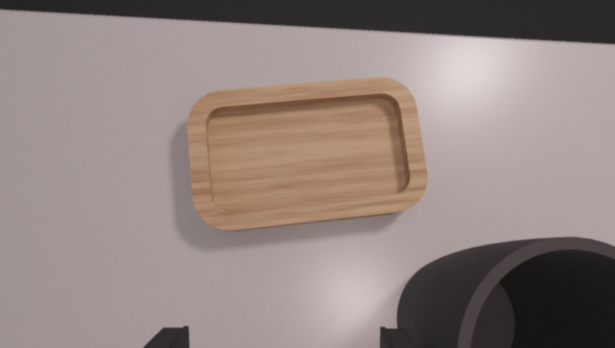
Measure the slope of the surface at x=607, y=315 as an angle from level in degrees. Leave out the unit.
88
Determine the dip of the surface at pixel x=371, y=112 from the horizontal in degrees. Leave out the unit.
0
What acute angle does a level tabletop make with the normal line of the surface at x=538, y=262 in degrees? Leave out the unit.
4
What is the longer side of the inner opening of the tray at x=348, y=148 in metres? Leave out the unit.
0.093
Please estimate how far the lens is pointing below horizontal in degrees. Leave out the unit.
80
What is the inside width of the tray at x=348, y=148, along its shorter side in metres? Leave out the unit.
0.050
